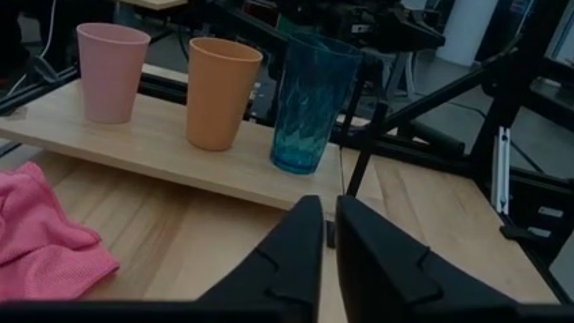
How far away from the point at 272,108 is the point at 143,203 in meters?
0.342

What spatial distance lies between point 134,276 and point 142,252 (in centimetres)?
3.2

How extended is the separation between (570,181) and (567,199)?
0.065 m

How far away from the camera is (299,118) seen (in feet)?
1.678

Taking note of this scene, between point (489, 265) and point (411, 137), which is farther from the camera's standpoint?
point (411, 137)

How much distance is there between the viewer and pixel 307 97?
497mm

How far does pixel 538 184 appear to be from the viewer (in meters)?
0.821

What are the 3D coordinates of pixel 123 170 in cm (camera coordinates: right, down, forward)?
(-19.7, 1.1, 53.3)

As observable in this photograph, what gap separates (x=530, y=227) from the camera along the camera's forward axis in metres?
0.841

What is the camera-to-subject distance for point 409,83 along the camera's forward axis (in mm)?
3034

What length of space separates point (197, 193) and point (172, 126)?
108mm

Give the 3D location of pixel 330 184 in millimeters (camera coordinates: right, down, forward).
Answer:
(53, 28, 537)

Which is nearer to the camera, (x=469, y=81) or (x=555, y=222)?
(x=469, y=81)

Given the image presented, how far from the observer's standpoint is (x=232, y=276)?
0.219 ft

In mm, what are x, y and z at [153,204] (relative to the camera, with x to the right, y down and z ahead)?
(-148, 48, 490)

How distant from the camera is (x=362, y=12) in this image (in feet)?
1.669

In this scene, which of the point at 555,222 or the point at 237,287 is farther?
the point at 555,222

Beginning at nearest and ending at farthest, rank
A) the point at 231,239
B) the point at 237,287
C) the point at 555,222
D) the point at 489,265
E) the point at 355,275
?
the point at 237,287 → the point at 355,275 → the point at 231,239 → the point at 489,265 → the point at 555,222

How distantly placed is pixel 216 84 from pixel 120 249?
7.85 inches

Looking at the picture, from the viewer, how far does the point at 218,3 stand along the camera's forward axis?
0.550m

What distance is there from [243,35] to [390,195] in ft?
1.056

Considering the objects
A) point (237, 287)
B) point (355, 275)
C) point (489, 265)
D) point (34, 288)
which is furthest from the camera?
point (489, 265)

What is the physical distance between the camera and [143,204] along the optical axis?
0.486 m
